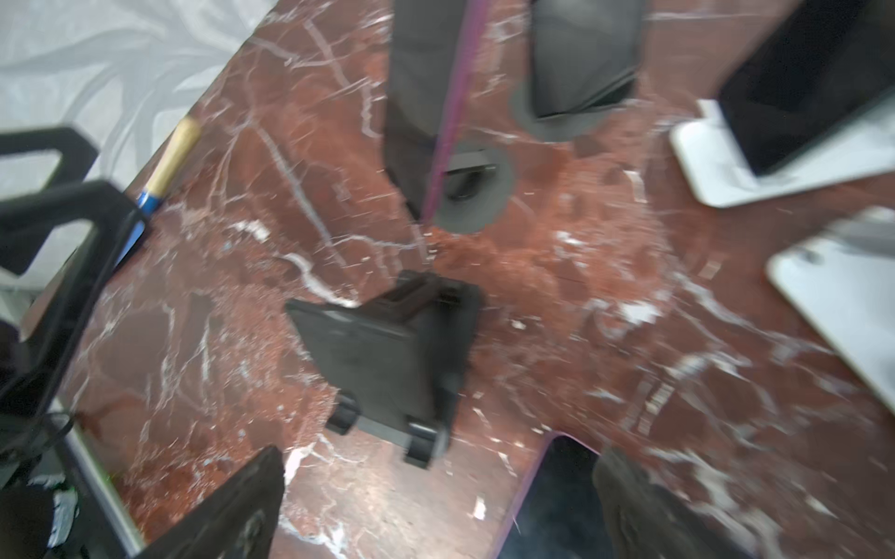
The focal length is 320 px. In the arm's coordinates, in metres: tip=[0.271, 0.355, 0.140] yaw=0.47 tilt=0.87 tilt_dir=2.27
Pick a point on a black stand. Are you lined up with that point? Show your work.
Black stand: pixel (389, 350)
Where the gripper would land, going straight down: (488, 436)
Error right in the image ≈ -0.029 m
Error up in the image ≈ 0.036 m
Image right, in the arm's axes = (cos(yaw), sin(yaw)) = (cos(0.47), sin(0.47)) = (0.892, 0.453)
Image up, in the arm's axes = (-sin(yaw), cos(yaw)) = (-0.453, 0.892)
Move = error right × image right + error up × image up = -0.029 × (0.892, 0.453) + 0.036 × (-0.453, 0.892) = (-0.042, 0.019) m
Goal = tip + move = (0.271, 0.355) + (-0.042, 0.019) = (0.229, 0.374) m
Distance to move = √((-0.042)² + 0.019²) = 0.046 m
Lined up (within 0.02 m)? 0.046 ≥ 0.02, so no
